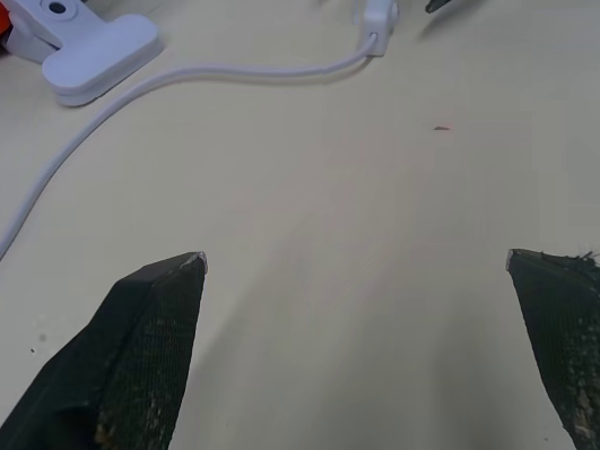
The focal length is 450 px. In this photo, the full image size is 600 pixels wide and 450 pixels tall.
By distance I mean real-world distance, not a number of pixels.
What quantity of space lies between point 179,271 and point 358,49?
19.3 centimetres

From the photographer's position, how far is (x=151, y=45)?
10.36 inches

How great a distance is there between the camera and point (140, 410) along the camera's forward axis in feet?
0.22

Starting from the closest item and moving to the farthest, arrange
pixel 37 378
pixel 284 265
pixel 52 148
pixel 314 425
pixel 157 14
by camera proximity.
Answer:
pixel 37 378, pixel 314 425, pixel 284 265, pixel 52 148, pixel 157 14

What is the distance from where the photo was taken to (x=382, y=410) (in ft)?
0.43

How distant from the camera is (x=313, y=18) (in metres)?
0.27

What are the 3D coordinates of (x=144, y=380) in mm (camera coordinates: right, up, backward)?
(-24, -24, -69)

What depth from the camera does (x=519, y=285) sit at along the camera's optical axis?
0.313 ft

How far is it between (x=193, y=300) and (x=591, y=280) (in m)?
0.07

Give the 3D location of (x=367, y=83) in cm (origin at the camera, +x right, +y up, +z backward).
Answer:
(3.5, 7.3, -22.8)

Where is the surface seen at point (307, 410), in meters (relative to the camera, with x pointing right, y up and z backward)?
(0.002, -0.056, -0.134)

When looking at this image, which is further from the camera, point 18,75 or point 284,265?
point 18,75

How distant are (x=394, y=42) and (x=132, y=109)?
147mm

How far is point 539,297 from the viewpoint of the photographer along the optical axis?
0.09 metres

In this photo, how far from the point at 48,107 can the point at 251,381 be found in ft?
0.65

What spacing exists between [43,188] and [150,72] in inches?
3.58

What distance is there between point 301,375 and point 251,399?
0.66 inches

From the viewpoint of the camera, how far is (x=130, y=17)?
0.883 feet

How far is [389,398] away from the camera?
13.2 cm

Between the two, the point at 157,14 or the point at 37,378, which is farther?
the point at 157,14

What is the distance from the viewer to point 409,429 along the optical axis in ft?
0.41

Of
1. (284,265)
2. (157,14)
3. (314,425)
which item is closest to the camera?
(314,425)
